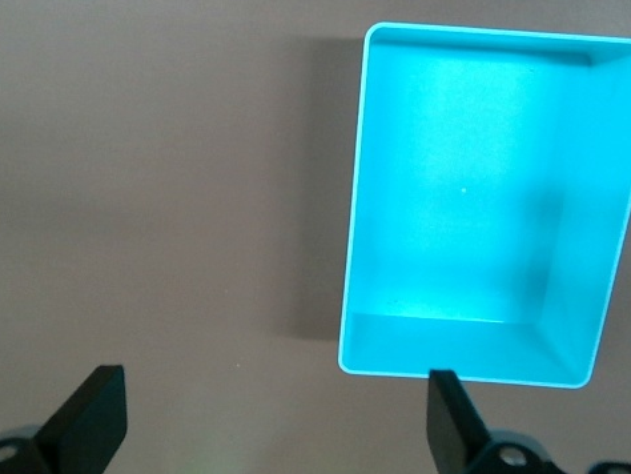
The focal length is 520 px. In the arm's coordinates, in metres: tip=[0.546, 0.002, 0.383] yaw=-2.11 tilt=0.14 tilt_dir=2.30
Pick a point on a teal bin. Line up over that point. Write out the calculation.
Teal bin: pixel (503, 137)
Where the gripper would land: (316, 159)
Gap right in the picture ≈ 0.192 m
Gap up in the picture ≈ 0.023 m
Picture right, in the arm's axes = (cos(yaw), sin(yaw)) = (cos(-2.11), sin(-2.11)) = (-0.513, -0.858)
Picture up, in the arm's axes = (-sin(yaw), cos(yaw)) = (0.858, -0.513)
Move = gap right * picture right + gap up * picture up = 0.192 * (-0.513, -0.858) + 0.023 * (0.858, -0.513) = (-0.079, -0.177) m
Goal = tip + move = (0.546, 0.002) + (-0.079, -0.177) = (0.467, -0.175) m
Length of the move = sqrt((-0.079)^2 + (-0.177)^2) = 0.194 m
Lined up already (within 0.02 m)? 0.194 >= 0.02, so no
